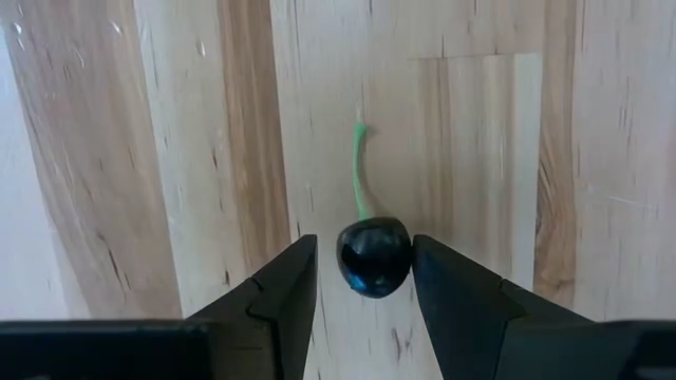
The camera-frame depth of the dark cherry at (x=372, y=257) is 10 cm.
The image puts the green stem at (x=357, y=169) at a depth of 12 cm.
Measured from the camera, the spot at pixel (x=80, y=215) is 12 cm away.
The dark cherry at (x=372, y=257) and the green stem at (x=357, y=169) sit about 3 cm from each other.
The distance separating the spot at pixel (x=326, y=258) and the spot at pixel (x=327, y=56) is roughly 7 cm.
